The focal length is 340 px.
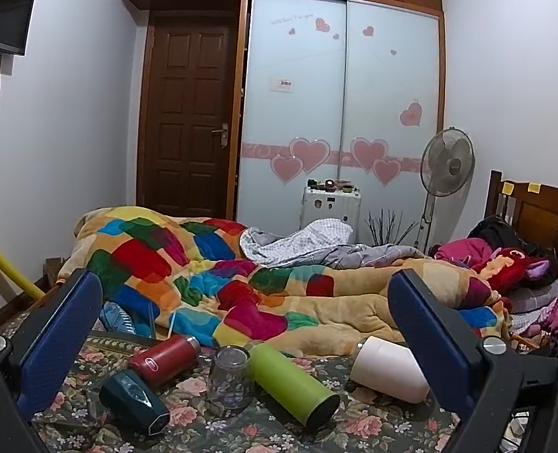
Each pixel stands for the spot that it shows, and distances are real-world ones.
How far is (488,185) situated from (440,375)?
6.549 feet

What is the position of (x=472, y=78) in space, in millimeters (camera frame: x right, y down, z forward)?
(1325, -923, 1886)

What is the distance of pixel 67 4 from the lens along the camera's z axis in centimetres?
139.7

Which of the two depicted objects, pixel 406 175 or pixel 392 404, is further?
pixel 406 175

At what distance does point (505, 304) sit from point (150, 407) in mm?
1122

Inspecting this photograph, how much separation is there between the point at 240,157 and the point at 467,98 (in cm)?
166.7

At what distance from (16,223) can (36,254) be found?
0.886 ft

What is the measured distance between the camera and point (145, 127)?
2827 millimetres

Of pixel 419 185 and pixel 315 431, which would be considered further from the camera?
pixel 419 185

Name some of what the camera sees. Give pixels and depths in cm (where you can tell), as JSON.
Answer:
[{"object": "red flask", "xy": [166, 359], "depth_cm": 50.1}, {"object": "clear glass", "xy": [229, 379]}, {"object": "patchwork blanket", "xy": [245, 279], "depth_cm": 104.7}, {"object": "white cup", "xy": [390, 371], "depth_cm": 48.9}, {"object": "dark green faceted cup", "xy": [134, 401], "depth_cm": 39.1}, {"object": "lime green bottle", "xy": [292, 385], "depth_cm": 47.0}]

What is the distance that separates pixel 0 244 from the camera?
4.013 ft

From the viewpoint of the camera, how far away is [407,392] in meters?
0.47

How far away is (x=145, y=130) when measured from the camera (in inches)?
111.61

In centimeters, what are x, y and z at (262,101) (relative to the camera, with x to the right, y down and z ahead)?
(-10.7, -86.4, 227.5)

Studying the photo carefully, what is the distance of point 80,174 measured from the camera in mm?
2033

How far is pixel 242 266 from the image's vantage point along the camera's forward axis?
1123 mm

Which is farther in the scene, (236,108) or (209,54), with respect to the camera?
(209,54)

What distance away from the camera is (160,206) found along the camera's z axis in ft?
9.90
